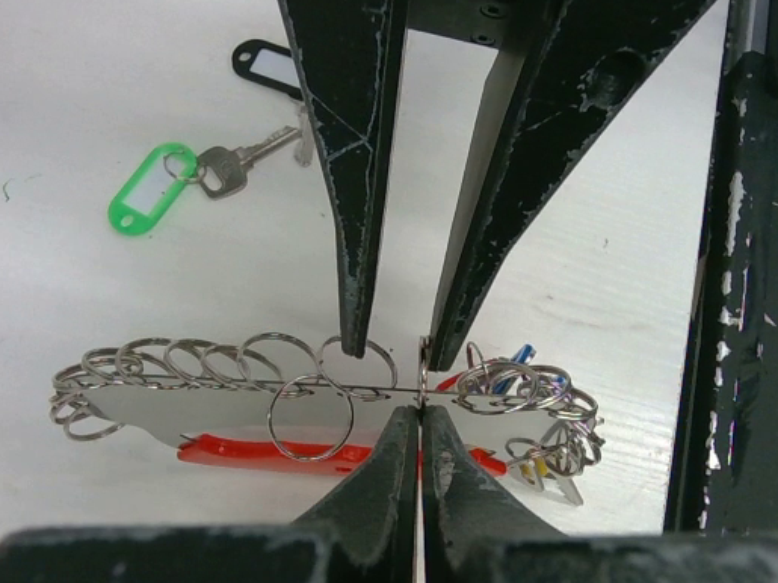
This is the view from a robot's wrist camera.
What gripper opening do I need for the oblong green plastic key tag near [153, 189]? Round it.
0.02 meters.

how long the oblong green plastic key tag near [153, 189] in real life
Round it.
0.05 meters.

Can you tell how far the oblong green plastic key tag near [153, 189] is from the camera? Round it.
0.26 meters.

